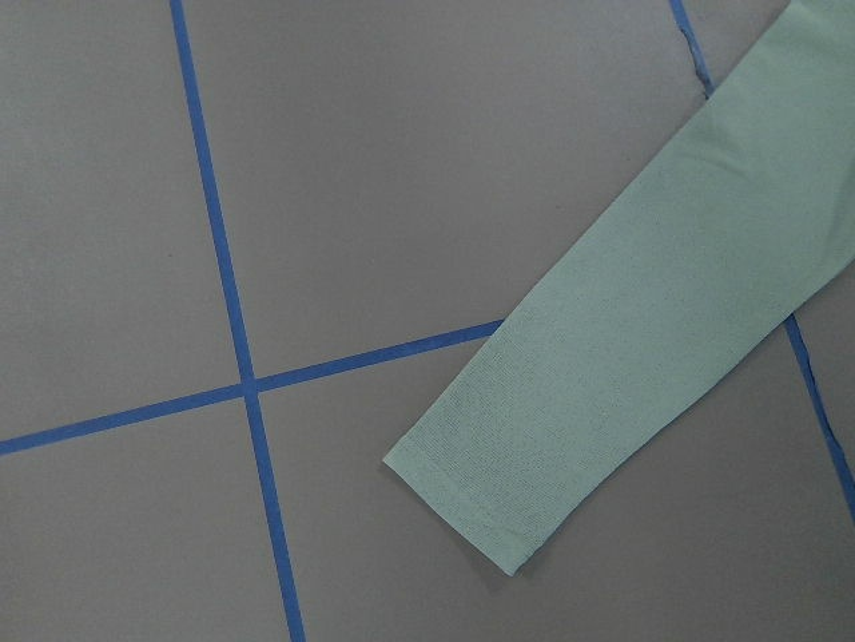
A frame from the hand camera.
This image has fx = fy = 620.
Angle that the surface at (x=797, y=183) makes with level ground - 0°
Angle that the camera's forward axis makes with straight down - 11°
